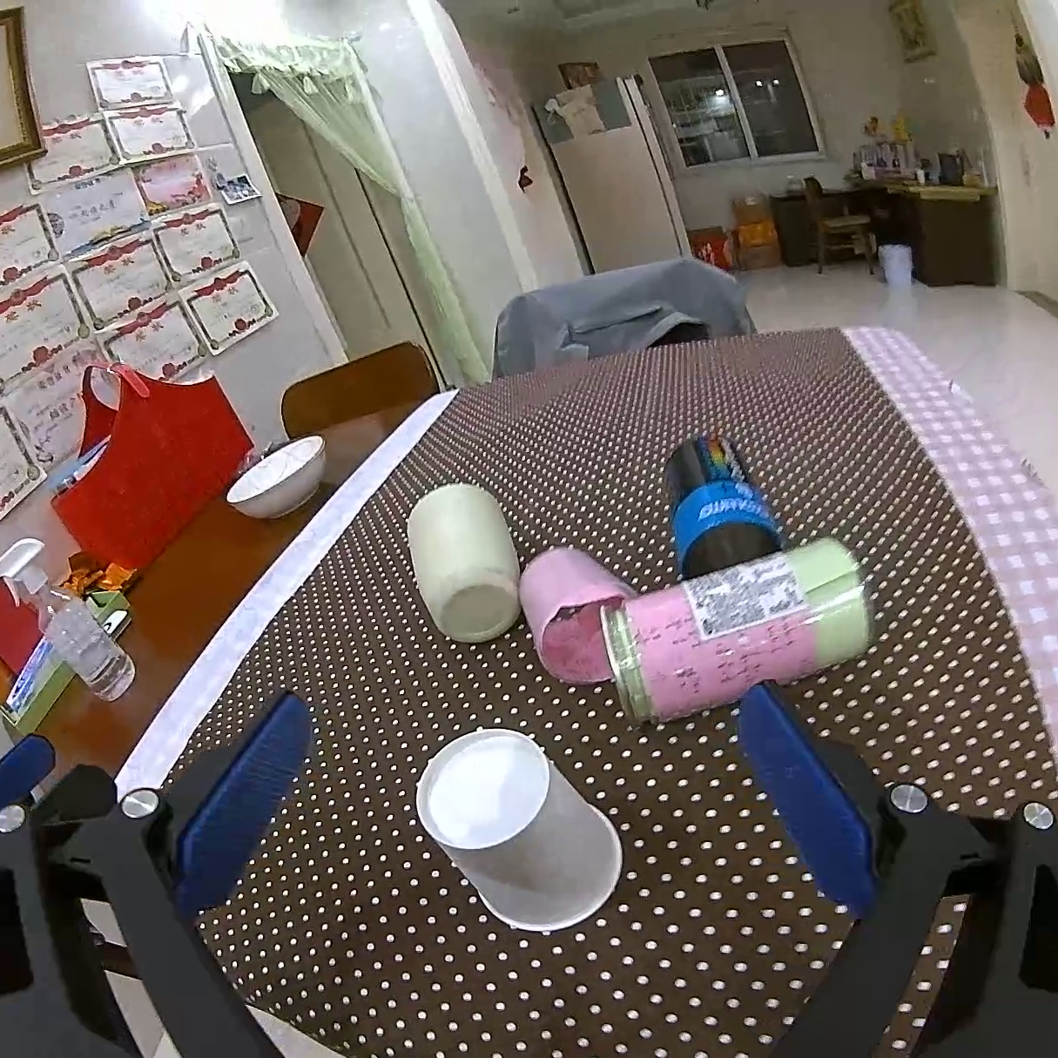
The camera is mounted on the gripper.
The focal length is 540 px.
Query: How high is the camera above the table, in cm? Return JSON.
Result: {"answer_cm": 25.0}
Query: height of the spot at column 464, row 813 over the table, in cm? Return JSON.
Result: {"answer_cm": 8.6}
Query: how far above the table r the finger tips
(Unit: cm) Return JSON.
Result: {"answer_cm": 15.2}
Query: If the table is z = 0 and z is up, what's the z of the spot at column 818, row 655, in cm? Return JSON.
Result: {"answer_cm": 3.5}
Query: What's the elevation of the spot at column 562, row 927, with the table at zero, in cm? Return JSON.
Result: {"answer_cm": 0.0}
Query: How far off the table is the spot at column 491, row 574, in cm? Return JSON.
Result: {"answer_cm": 5.4}
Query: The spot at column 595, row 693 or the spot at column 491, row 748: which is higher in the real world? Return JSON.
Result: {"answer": "spot at column 491, row 748"}
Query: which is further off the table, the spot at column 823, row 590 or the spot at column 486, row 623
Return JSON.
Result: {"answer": "spot at column 823, row 590"}
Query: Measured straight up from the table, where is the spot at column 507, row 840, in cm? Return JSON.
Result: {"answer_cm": 8.5}
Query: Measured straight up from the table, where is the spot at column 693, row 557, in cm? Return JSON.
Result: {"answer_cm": 4.6}
